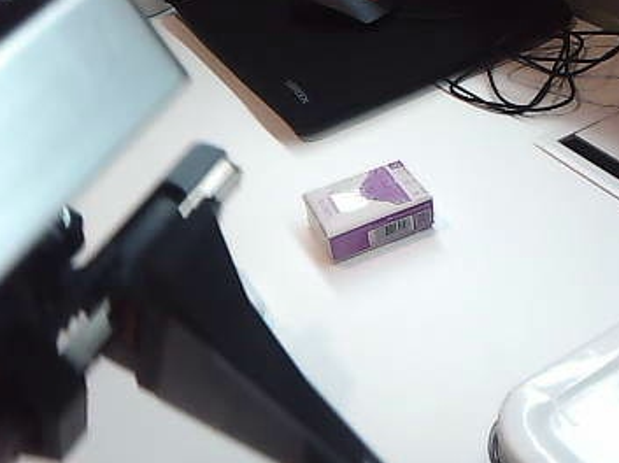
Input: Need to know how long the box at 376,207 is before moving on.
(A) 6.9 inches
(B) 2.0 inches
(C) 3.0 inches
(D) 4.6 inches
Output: C
